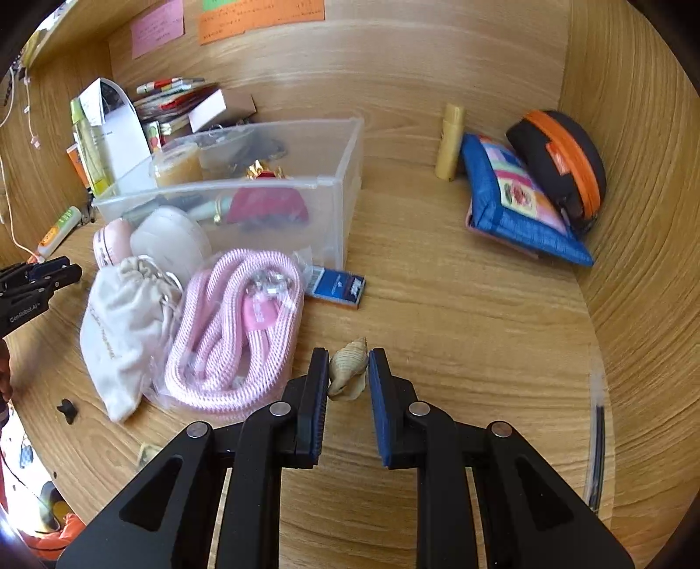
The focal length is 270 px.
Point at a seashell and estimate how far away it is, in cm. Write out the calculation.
Pixel: (348, 364)
Edge pixels: (347, 400), (349, 343)
Apparent span = sqrt((349 - 347)^2 + (400 - 343)^2) = 57 px
True span ≈ 2.7 cm
Depth = focal length * true span / apparent span = 270 * 2.7 / 57 = 12.8 cm
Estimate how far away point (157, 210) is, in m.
0.158
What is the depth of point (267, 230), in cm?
17.8
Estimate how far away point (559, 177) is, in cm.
15.7
